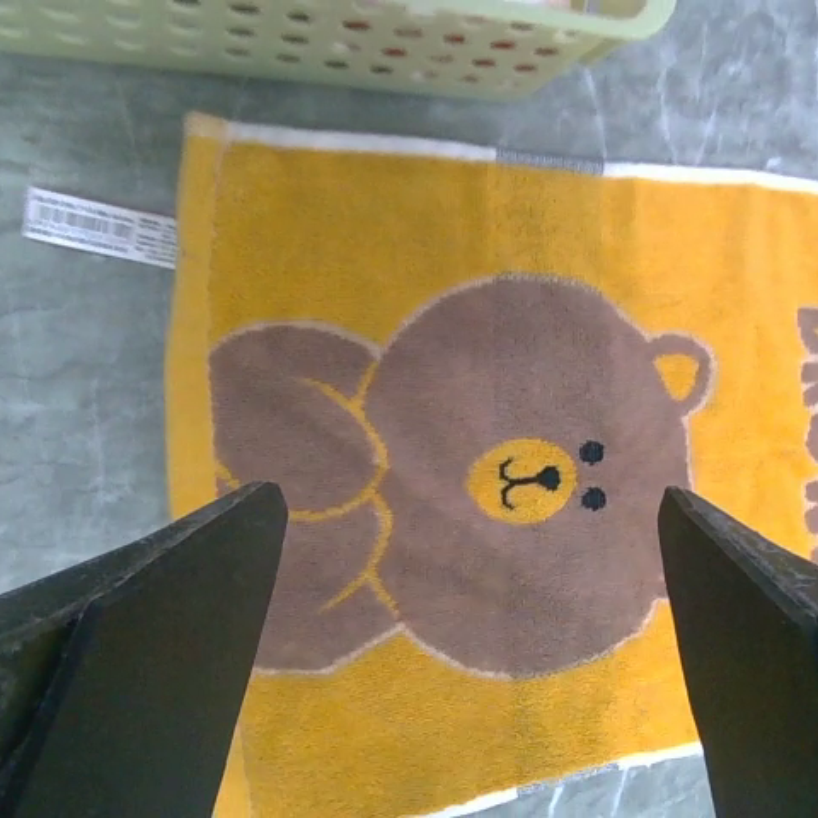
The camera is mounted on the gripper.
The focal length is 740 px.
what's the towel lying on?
It's lying on a grey, streaky surface.
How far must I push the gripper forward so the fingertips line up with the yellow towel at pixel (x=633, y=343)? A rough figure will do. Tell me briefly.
The yellow towel at pixel (x=633, y=343): 135mm.
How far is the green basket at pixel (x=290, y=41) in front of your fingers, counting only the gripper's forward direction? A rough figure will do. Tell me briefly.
About 139mm.
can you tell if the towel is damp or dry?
Can't tell from a photo.
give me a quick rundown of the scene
A yellow towel with a brown cartoon bear on it is spread out on a grey surface, with a white label sticking out from its left edge. Part of a pale green perforated plastic basket shows along the top. Two dark gripper fingers come in from the lower left and right.
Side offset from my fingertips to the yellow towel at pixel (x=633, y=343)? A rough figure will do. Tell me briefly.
60mm to the right or so.
